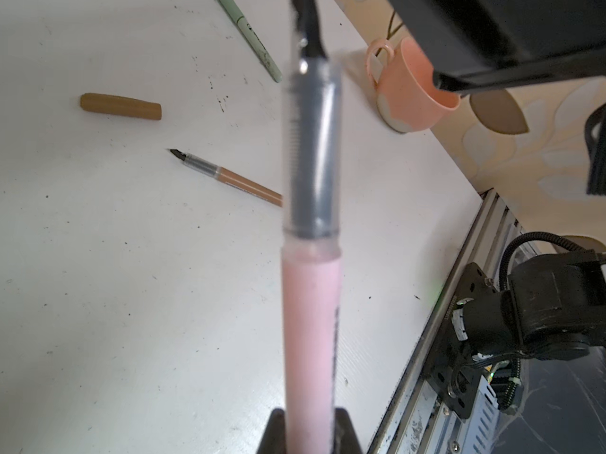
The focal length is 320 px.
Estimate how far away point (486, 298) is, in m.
0.360
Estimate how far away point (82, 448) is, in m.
0.184
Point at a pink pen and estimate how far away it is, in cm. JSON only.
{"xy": [306, 431], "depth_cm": 6.8}
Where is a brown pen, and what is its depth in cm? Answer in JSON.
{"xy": [223, 175], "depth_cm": 28.9}
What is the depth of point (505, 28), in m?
0.071
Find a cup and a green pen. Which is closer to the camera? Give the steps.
Cup: pixel (412, 104), depth: about 42.6 cm
Green pen: pixel (230, 6), depth: about 37.4 cm
Compare the depths: 37.4 < 42.6
Closer to the camera: green pen
